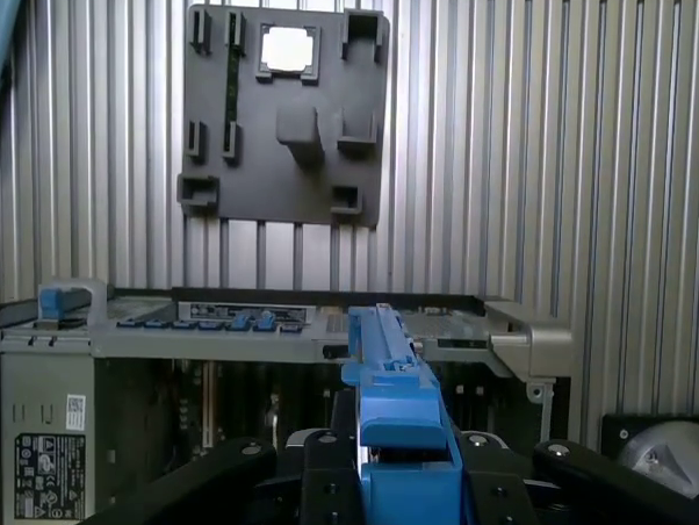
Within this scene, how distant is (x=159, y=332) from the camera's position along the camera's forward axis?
1.053ft

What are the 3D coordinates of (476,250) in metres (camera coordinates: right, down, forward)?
(0.134, -0.013, 0.487)

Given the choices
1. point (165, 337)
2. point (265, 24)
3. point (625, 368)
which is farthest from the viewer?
point (625, 368)

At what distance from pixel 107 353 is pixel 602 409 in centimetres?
50.0

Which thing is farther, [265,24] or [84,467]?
[265,24]

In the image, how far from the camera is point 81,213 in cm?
47.3

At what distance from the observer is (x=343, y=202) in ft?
1.498

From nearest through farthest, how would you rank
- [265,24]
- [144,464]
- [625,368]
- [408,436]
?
[408,436]
[144,464]
[265,24]
[625,368]

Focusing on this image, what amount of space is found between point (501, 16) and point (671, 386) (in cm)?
44.5

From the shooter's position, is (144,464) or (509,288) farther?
(509,288)

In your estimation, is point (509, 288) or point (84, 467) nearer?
point (84, 467)

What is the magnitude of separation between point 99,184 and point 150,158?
0.195ft

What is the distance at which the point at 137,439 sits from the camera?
1.295ft

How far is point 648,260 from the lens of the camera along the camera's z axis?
19.46 inches

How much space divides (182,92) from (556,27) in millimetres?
398

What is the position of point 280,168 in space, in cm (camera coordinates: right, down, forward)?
(-7.1, -9.6, 47.4)

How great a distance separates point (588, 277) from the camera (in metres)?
0.493

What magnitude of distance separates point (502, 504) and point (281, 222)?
416mm

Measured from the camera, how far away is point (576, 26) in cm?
48.7

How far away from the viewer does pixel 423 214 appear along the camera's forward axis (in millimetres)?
485

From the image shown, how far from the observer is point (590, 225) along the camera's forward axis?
1.610ft

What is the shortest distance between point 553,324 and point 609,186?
0.241m

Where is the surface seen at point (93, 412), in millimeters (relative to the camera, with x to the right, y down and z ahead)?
(-183, 108, 324)
